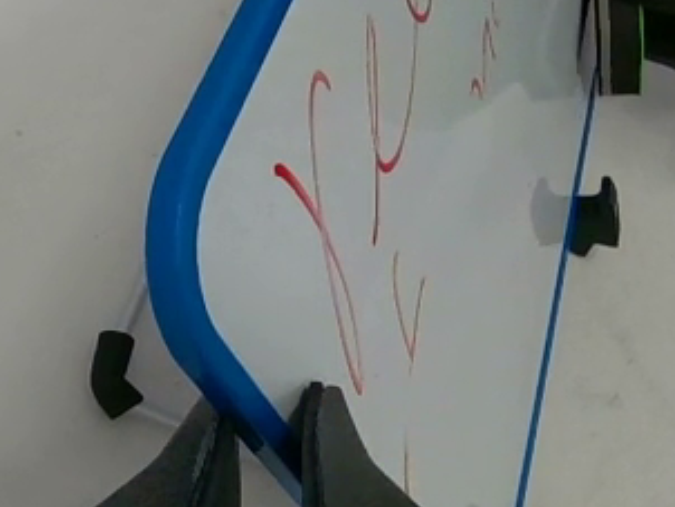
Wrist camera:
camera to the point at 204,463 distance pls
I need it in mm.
106 mm

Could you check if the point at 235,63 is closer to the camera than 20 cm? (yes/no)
yes

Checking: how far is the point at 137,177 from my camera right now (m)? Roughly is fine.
0.29 m

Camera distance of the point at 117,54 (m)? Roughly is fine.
0.30 m

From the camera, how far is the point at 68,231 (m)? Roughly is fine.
0.27 m

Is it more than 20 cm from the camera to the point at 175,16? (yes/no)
yes

